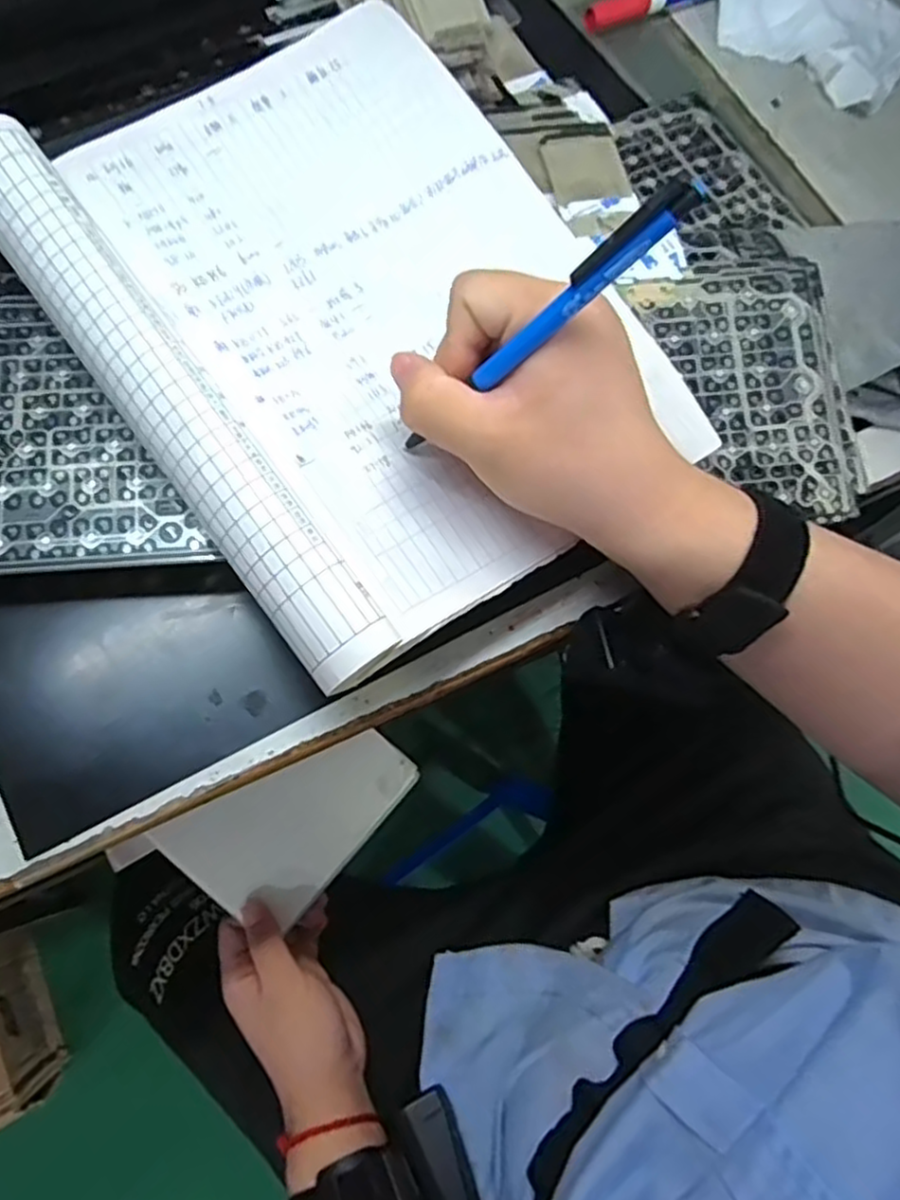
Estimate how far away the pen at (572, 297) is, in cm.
25.1
